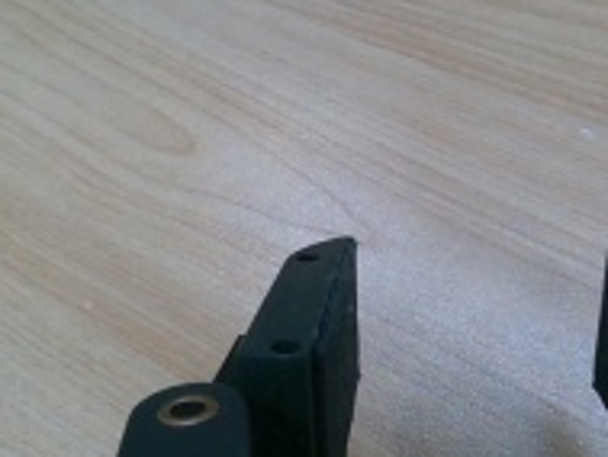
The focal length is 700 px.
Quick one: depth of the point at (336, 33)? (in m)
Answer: About 0.177 meters.
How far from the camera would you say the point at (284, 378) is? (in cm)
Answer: About 7.3 centimeters.
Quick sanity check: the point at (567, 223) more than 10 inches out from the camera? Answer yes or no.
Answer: No.
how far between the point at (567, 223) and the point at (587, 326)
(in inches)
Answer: About 0.9 inches.
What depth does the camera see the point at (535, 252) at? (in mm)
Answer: About 132 millimeters.
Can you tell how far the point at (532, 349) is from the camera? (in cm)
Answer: About 12.1 centimeters.
